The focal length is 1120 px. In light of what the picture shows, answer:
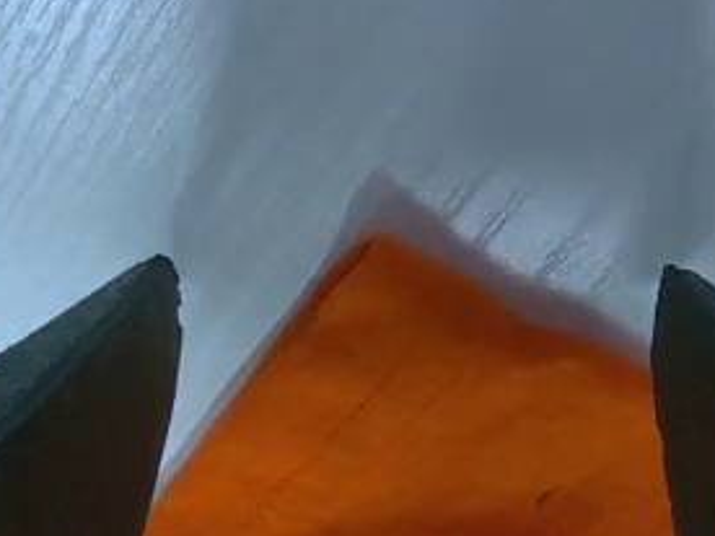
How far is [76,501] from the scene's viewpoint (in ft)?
0.356

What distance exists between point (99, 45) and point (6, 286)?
0.041 meters

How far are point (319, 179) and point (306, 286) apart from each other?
17 millimetres

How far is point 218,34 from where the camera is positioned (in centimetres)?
13.8

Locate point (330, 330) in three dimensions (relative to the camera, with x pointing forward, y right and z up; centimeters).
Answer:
(16.1, -0.4, -0.8)

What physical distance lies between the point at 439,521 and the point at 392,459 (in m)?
0.014

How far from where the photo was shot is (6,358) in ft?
0.362

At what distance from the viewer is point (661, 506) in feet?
0.574

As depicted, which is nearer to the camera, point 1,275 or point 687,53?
point 687,53

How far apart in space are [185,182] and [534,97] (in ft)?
0.156

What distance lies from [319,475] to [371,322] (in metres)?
0.030

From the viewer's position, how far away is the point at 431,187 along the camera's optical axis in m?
0.147

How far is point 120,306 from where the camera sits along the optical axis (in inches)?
4.94

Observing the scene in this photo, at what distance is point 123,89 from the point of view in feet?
0.469

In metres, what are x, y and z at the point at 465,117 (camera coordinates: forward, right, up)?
(0.141, 0.014, 0.019)

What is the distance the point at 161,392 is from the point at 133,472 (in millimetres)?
15

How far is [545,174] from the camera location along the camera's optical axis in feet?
0.475

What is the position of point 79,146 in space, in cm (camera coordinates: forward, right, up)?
(14.8, -3.6, 1.6)

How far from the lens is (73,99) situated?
0.472 feet
